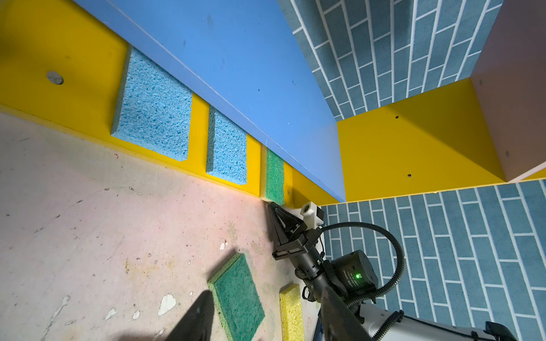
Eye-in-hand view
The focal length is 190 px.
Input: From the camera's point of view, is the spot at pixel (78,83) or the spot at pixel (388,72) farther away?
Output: The spot at pixel (388,72).
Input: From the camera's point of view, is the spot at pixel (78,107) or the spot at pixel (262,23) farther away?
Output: The spot at pixel (262,23).
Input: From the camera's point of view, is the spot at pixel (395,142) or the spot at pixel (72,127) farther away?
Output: The spot at pixel (395,142).
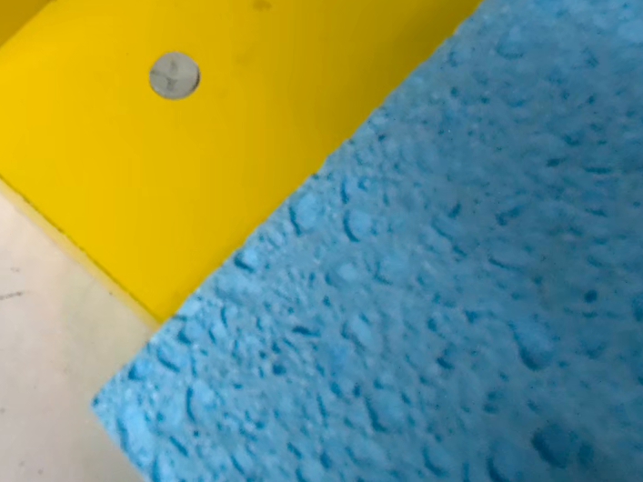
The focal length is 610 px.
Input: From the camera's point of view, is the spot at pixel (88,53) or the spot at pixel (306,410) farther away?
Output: The spot at pixel (88,53).
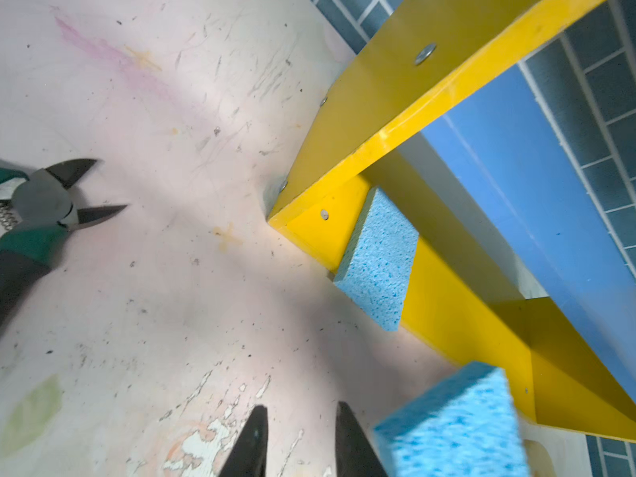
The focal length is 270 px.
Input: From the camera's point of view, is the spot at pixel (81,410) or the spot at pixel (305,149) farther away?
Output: The spot at pixel (305,149).
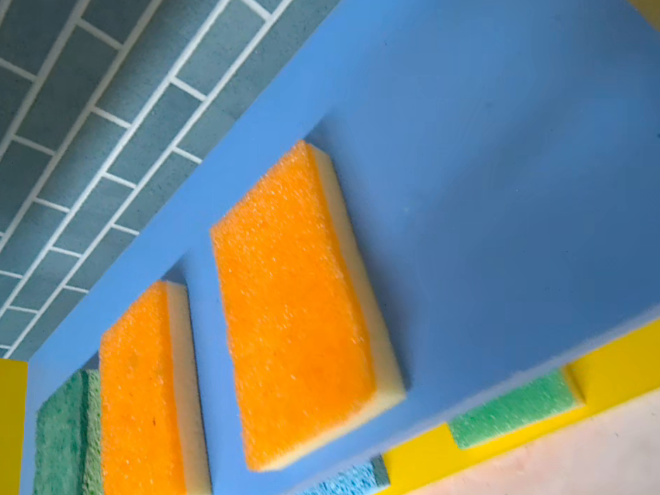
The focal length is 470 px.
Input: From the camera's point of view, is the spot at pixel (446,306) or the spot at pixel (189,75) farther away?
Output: The spot at pixel (189,75).
